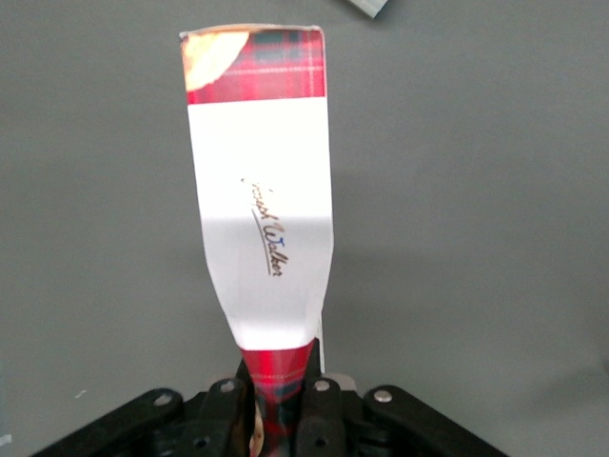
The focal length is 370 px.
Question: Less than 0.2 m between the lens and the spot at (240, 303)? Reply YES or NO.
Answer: YES

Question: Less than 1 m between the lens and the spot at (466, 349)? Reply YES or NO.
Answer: YES

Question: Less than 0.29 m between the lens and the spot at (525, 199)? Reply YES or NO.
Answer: NO

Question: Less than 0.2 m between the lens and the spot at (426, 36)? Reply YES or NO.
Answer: NO

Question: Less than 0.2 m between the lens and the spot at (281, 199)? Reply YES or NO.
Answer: YES

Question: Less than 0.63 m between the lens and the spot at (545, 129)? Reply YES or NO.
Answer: YES

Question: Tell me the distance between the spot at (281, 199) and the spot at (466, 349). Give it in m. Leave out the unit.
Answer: 0.397

